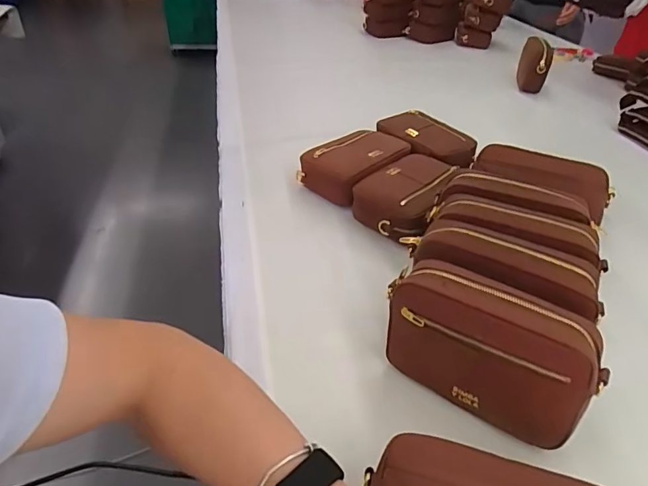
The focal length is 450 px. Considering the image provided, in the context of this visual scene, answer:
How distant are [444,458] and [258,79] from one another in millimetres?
1494

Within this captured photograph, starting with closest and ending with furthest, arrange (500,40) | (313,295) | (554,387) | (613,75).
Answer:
1. (554,387)
2. (313,295)
3. (613,75)
4. (500,40)

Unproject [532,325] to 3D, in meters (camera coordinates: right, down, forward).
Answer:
(0.182, 0.071, 0.382)

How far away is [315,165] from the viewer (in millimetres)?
725

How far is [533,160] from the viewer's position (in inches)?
24.84

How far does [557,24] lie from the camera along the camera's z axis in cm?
166.1

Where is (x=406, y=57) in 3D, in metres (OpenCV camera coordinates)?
(0.280, -0.628, 1.449)

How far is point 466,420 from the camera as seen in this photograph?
0.450m

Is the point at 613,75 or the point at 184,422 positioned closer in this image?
the point at 184,422

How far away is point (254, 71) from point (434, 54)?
64.7 centimetres

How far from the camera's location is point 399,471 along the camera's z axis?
0.347 m

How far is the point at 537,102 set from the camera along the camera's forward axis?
1.151m

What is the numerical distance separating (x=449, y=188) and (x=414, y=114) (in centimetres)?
36.3

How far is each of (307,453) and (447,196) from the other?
1.192ft

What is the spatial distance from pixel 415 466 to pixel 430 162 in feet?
1.658

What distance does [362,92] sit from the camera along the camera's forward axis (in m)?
1.461

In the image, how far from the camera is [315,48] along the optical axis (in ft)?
4.966

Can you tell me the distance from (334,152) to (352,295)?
266 mm

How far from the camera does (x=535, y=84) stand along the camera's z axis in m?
1.147

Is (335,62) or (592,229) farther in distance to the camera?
(335,62)

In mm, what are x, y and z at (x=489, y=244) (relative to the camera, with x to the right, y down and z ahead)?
(176, 2, 461)

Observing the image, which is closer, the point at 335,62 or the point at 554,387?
the point at 554,387

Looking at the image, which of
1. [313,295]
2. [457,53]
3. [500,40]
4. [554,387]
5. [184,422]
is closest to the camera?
[184,422]
